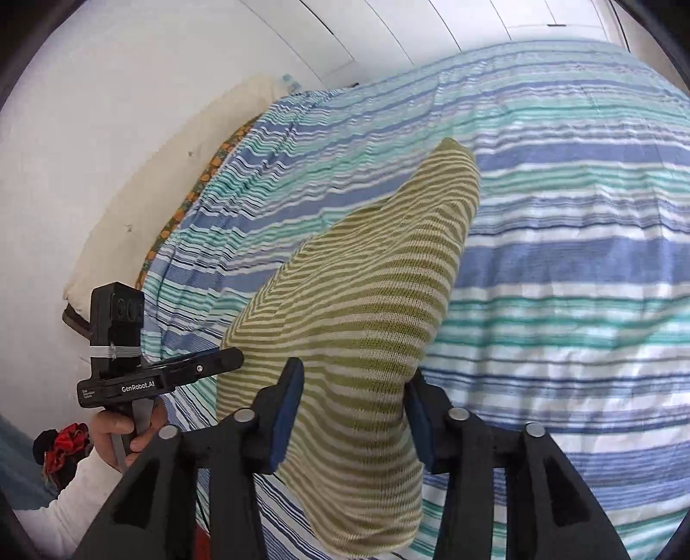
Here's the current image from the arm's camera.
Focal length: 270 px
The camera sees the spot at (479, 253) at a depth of 0.243 meters.
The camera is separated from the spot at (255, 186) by 0.809 meters.
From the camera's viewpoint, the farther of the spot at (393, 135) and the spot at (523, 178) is the spot at (393, 135).
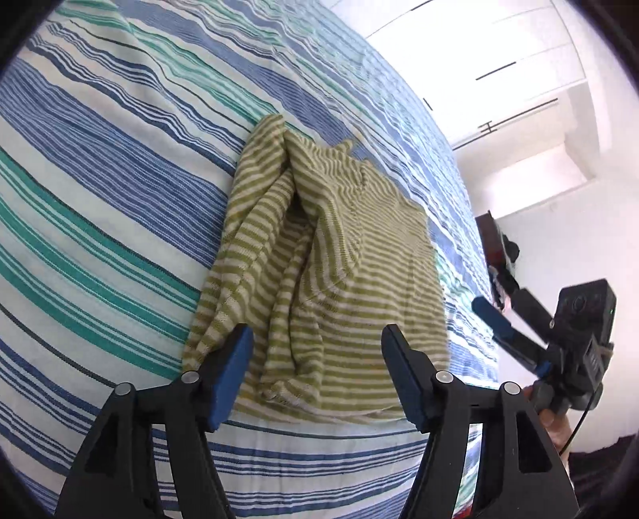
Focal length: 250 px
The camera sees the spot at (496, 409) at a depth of 0.053 meters.
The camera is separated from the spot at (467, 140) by 2.147 meters.
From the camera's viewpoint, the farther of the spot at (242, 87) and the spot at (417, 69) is the spot at (417, 69).
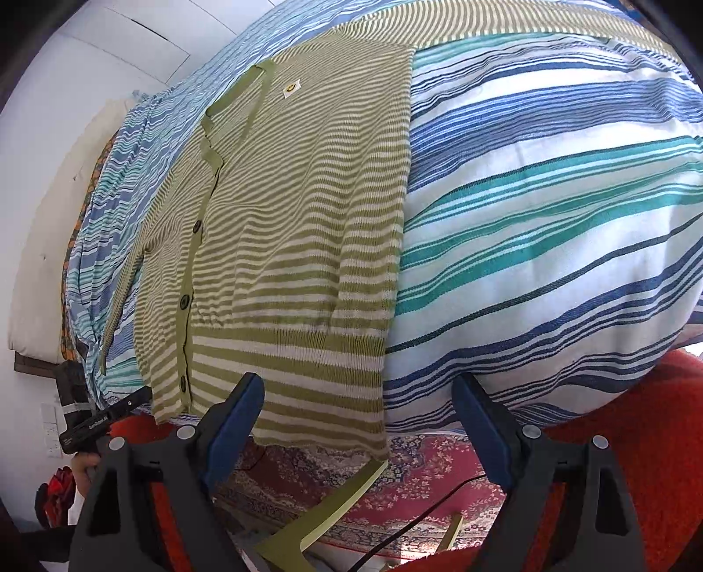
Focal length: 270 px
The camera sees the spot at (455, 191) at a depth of 0.110 meters.
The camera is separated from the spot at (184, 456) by 0.056 meters.
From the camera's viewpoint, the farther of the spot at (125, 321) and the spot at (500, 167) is the spot at (125, 321).
